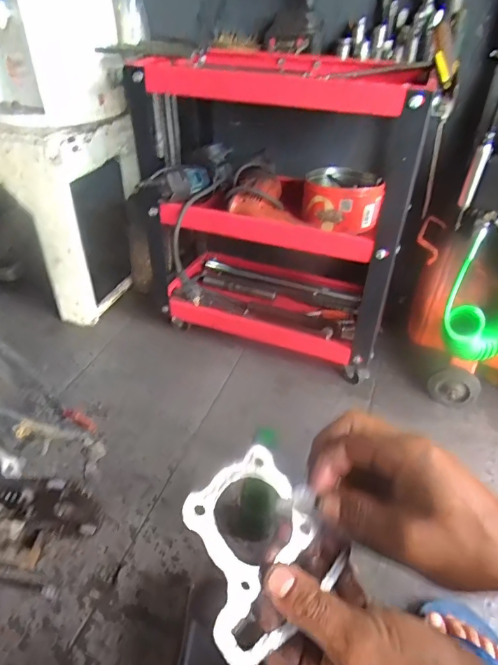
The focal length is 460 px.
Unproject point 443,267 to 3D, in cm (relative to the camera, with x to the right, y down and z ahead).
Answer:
(36.5, -12.2, 85.5)

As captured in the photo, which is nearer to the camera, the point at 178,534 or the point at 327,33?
the point at 178,534

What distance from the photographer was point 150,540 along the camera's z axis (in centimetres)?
69.2

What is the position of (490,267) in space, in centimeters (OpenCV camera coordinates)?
(40.9, -11.1, 77.2)

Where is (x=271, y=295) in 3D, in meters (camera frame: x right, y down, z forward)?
(0.051, -0.085, 1.058)

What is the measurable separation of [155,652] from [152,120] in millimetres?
875

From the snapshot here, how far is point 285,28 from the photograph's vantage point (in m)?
0.901

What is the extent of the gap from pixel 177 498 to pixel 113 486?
10.8 cm

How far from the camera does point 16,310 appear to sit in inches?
44.04

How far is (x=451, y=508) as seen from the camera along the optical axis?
246mm

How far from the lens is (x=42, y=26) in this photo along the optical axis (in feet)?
2.693

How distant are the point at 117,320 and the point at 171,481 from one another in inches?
20.02

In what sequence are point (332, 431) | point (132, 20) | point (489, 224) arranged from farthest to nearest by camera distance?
1. point (132, 20)
2. point (489, 224)
3. point (332, 431)

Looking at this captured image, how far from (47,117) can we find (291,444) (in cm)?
79.0

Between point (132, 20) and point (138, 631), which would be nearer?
point (138, 631)

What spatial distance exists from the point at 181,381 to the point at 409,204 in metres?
0.571

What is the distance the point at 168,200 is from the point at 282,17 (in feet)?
1.423

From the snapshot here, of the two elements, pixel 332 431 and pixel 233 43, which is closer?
pixel 332 431

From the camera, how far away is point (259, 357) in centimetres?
101.2

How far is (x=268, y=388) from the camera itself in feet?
3.106

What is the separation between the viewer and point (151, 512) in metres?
0.726

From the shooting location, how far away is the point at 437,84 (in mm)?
680

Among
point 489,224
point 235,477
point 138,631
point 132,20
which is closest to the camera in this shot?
point 235,477
